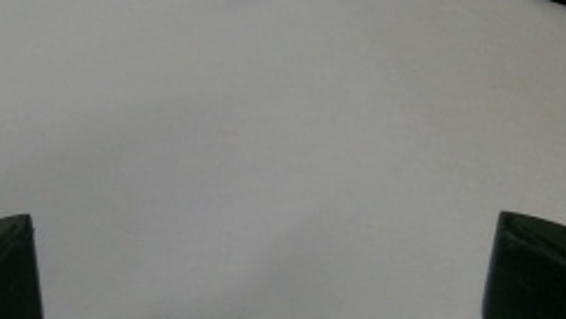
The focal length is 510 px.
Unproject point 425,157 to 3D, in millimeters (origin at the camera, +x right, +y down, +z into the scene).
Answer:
(52, 0, 200)

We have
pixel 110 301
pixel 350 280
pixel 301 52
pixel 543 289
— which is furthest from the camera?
pixel 301 52

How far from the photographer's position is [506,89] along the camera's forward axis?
239 mm

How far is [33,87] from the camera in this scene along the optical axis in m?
0.18

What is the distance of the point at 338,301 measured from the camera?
0.496 ft

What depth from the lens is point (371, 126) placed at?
20.4 centimetres

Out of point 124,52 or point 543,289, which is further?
point 124,52

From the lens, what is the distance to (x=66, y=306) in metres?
0.13

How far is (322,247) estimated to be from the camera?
16.2 centimetres

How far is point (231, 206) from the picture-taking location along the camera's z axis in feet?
0.54

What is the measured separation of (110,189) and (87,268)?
30mm

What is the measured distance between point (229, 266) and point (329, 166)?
5.7cm

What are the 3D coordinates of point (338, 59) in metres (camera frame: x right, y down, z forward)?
(0.023, -0.043, 0.229)

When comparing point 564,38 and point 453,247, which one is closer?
point 453,247

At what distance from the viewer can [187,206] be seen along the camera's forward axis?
0.16m

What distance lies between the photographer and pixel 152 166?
16.9 cm

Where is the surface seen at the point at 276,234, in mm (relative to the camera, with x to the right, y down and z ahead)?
(-2, 24, 162)

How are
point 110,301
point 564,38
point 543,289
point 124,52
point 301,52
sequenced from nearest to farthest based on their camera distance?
point 543,289 < point 110,301 < point 124,52 < point 301,52 < point 564,38

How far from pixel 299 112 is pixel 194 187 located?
5.6 cm

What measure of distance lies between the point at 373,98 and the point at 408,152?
0.03m

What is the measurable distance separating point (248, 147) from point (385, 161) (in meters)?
0.05

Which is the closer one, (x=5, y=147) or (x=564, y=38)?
(x=5, y=147)

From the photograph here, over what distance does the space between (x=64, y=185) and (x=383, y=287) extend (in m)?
0.11
